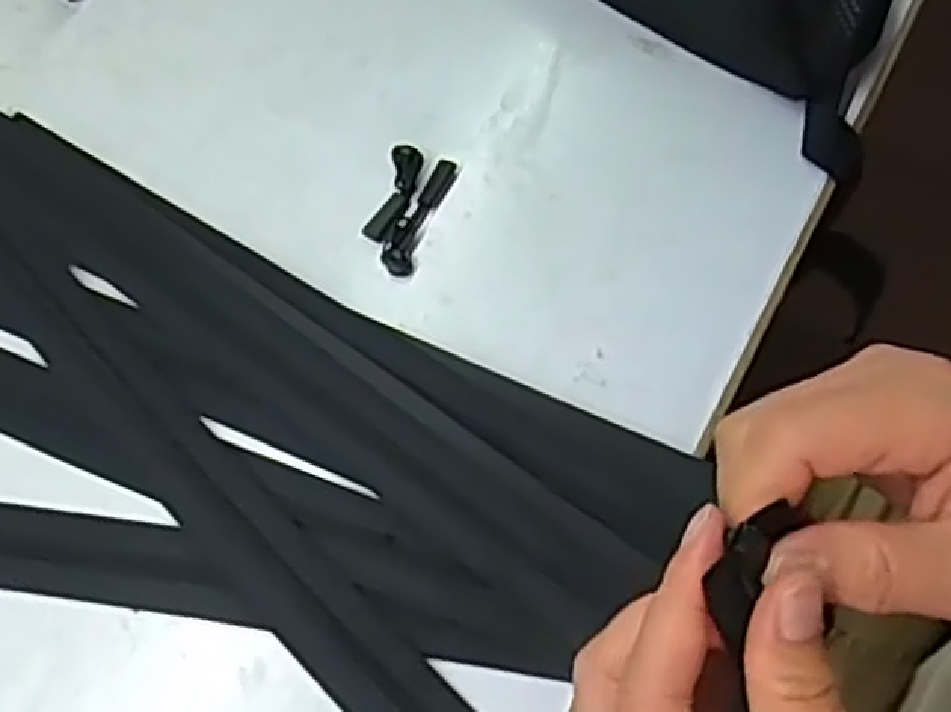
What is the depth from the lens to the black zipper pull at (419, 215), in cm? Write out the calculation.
Edges: (445, 159), (391, 276)
Actual size across the view ~ 5.6 cm
Size in pixels = sqrt((445 - 391)**2 + (276 - 159)**2) = 129 px
Focal length ~ 1010 px
Distance from the camera = focal length * actual size / size in pixels = 1010 * 5.6 / 129 = 43.8 cm
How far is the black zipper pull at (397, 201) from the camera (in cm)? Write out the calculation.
Edges: (413, 146), (377, 244)
Actual size across the view ~ 4.6 cm
Size in pixels = sqrt((413 - 377)**2 + (244 - 146)**2) = 104 px
Distance from the camera = focal length * actual size / size in pixels = 1010 * 4.6 / 104 = 44.7 cm
